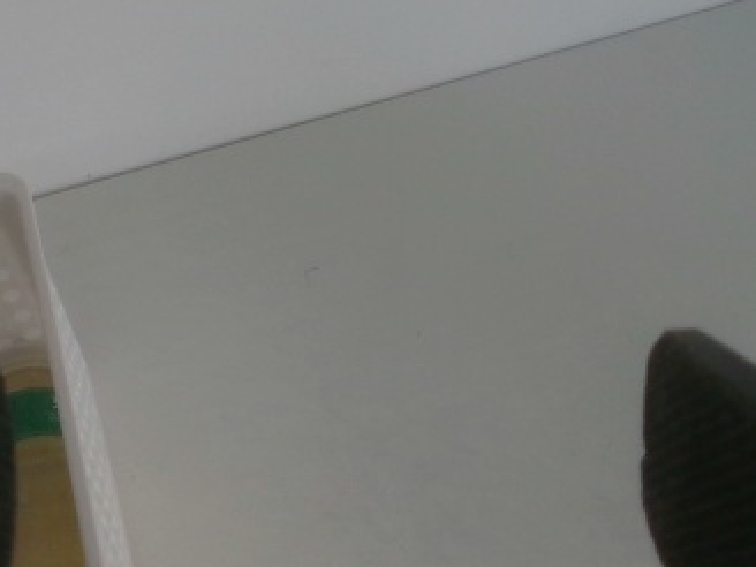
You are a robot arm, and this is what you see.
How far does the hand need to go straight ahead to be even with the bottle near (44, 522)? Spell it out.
twenty-seven centimetres
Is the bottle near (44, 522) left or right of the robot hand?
left
